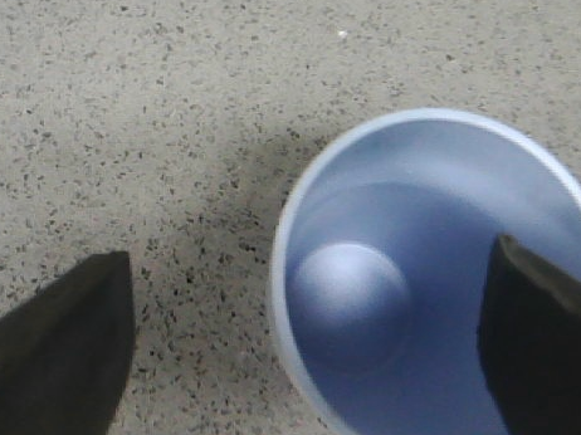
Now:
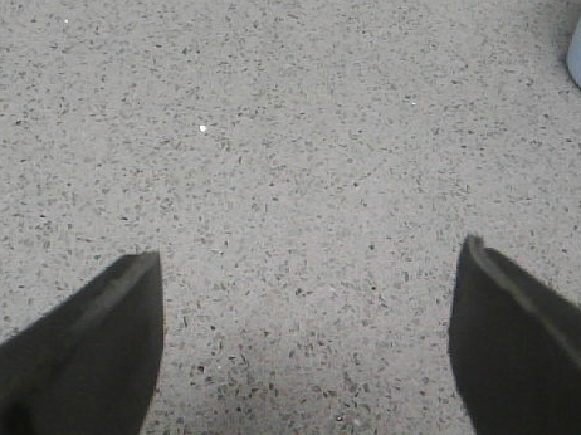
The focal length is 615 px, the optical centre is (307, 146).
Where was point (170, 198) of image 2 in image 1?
out of view
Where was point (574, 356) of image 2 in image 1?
on the gripper
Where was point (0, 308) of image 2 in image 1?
out of view
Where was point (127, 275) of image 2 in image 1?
on the gripper
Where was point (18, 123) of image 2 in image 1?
out of view
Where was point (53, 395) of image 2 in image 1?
on the gripper
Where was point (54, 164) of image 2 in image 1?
out of view
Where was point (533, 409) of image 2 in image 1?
on the gripper
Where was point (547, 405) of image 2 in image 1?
on the gripper
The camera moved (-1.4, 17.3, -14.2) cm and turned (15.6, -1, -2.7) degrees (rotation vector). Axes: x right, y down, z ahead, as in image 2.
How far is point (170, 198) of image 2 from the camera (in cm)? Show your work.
Match in image 1: out of view, so can't triangulate
Estimated depth: about 28.1 cm
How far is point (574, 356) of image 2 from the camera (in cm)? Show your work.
Match in image 1: it moves with the camera, so can't triangulate
Estimated depth: about 7.7 cm
